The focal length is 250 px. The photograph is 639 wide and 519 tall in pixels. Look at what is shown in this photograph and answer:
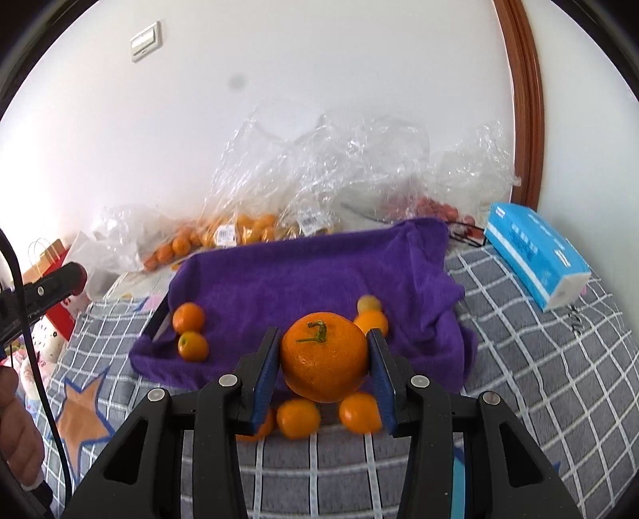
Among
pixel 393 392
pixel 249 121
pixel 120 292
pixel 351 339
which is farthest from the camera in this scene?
pixel 120 292

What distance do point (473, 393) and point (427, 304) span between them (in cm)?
9.4

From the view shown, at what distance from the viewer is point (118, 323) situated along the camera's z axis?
294 mm

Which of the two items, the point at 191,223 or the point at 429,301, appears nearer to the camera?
the point at 429,301

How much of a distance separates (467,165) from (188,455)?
1.768ft

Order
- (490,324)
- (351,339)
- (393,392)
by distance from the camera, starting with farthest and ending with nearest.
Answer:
1. (490,324)
2. (351,339)
3. (393,392)

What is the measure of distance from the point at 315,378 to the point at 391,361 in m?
0.031

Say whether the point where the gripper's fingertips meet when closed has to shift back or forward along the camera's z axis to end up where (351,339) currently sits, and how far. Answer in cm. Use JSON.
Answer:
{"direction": "back", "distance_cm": 2.8}

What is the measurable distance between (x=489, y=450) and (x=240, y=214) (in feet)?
1.427

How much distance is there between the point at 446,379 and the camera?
0.159m

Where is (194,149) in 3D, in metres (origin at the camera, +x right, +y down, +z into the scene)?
(-0.266, -0.252, 0.409)

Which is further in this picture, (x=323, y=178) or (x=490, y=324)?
(x=323, y=178)

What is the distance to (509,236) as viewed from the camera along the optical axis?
0.803ft

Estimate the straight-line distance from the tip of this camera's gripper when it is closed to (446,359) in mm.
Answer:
97

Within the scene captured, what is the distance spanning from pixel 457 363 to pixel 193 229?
501 mm

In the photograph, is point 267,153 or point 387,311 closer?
point 387,311

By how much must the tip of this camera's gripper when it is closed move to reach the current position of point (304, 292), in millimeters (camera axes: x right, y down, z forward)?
(-24, -13, 163)

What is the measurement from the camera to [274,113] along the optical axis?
0.379 metres

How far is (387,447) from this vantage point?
5.57 inches

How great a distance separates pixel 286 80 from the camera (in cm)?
34.1

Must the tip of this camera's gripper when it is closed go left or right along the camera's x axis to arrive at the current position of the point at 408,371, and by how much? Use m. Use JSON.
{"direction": "right", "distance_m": 0.030}

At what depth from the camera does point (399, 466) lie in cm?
12.7

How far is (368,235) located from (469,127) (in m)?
0.346

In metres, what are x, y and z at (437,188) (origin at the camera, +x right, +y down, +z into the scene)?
(0.194, -0.144, 0.374)

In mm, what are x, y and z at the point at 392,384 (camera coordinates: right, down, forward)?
(23, 38, 74)

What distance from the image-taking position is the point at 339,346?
0.098 meters

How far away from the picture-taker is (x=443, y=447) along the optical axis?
0.046 meters
